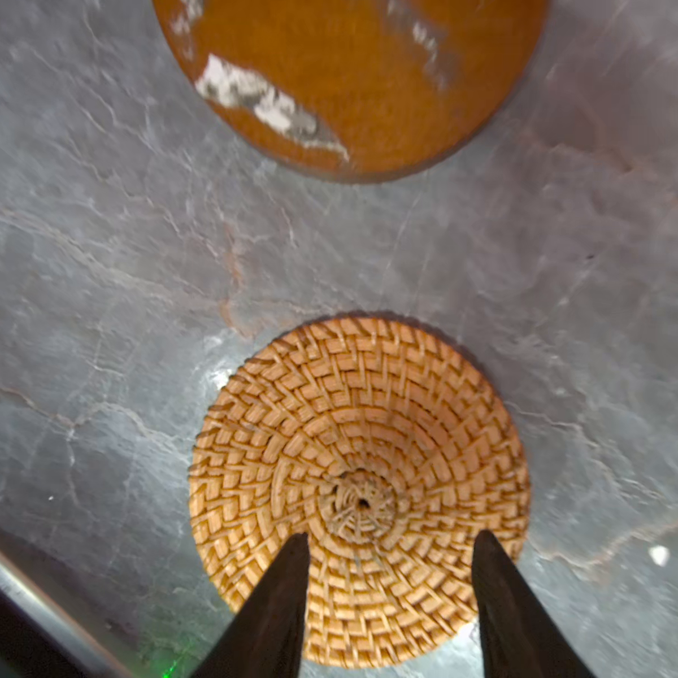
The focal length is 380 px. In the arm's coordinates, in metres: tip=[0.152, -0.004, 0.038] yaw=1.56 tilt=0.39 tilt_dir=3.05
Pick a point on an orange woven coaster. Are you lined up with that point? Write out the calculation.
Orange woven coaster: pixel (360, 493)
Going straight down, the gripper lands at: (384, 499)
Offset right in the picture ~ -0.007 m
Offset up in the picture ~ 0.002 m
Picture right, in the arm's axes = (cos(yaw), sin(yaw)) = (cos(1.56), sin(1.56)) = (0.011, 1.000)
Picture up, in the arm's axes = (-sin(yaw), cos(yaw)) = (-1.000, 0.011)
Move = offset right * picture right + offset up * picture up = -0.007 * (0.011, 1.000) + 0.002 * (-1.000, 0.011) = (-0.002, -0.007) m
New position = tip + move = (0.152, -0.004) + (-0.002, -0.007) = (0.150, -0.011) m
Distance to move = sqrt((-0.002)**2 + (-0.007)**2) = 0.007 m
Lined up (within 0.02 m)? 0.007 < 0.02, so yes
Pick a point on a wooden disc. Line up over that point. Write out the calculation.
Wooden disc: pixel (350, 82)
Going straight down, the gripper lands at: (384, 499)
Offset right in the picture ~ -0.009 m
Offset up in the picture ~ 0.115 m
Picture right, in the arm's axes = (cos(yaw), sin(yaw)) = (cos(1.56), sin(1.56)) = (0.011, 1.000)
Picture up, in the arm's axes = (-sin(yaw), cos(yaw)) = (-1.000, 0.011)
Move = offset right * picture right + offset up * picture up = -0.009 * (0.011, 1.000) + 0.115 * (-1.000, 0.011) = (-0.115, -0.008) m
New position = tip + move = (0.152, -0.004) + (-0.115, -0.008) = (0.037, -0.012) m
Distance to move = sqrt((-0.115)**2 + (-0.008)**2) = 0.115 m
Lined up before moving (within 0.02 m)? 0.115 >= 0.02, so no
